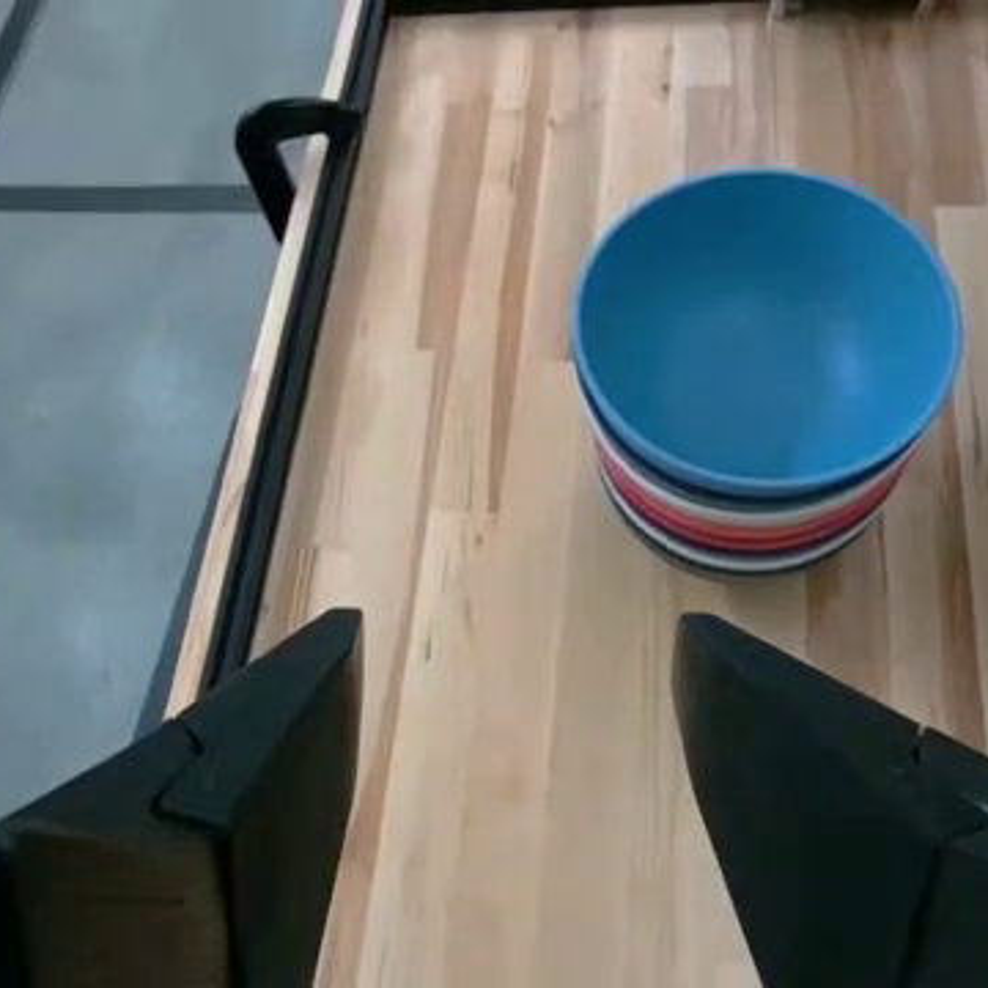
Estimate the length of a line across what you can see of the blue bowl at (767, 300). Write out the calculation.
Actual span: about 15.1 cm
Edges: (574, 334), (961, 334)
Span in pixels = 961 - 574 = 387 px
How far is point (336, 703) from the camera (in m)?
0.090
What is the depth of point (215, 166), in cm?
197.9
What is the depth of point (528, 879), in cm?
46.6
